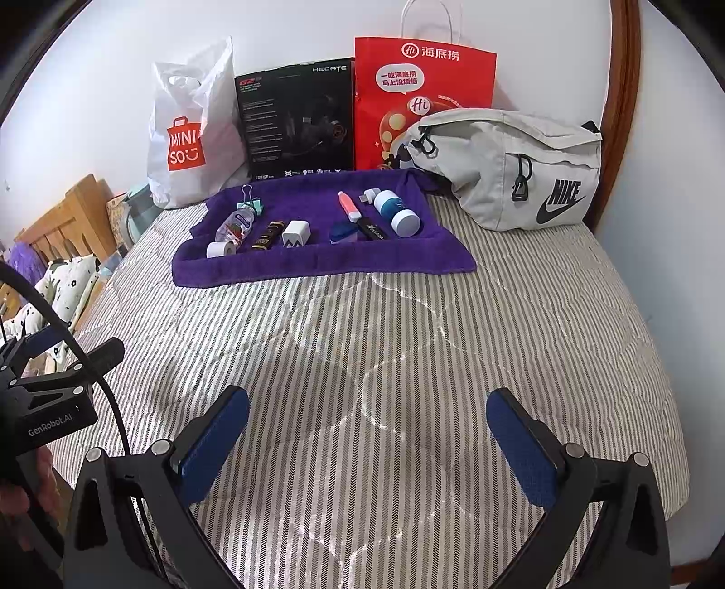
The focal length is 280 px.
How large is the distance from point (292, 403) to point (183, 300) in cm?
20.9

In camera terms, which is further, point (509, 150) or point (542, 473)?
point (509, 150)

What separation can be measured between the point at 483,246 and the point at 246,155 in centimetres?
45.9

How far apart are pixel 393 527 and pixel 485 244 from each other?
347 millimetres

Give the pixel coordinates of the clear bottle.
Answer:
[233, 226]

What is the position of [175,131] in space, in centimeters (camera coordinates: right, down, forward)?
(-33.9, -31.2, 32.8)

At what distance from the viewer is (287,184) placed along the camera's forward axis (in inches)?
16.52

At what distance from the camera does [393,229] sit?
1.186 ft

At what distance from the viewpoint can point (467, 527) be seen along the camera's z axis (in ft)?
0.490

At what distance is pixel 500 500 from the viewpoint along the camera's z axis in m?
0.160

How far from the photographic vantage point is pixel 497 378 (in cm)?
22.8

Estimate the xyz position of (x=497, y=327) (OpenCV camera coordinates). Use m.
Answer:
(0.133, 0.019, 0.265)

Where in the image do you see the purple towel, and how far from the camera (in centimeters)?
(316,263), 30.1 centimeters

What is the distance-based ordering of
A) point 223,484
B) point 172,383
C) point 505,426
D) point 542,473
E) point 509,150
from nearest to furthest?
point 542,473
point 505,426
point 223,484
point 172,383
point 509,150

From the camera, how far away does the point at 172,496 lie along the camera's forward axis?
44 mm

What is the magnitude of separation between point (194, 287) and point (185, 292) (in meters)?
0.015

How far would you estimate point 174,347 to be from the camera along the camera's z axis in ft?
0.835

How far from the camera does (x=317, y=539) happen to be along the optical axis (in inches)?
5.81

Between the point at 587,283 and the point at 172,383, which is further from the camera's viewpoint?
the point at 587,283
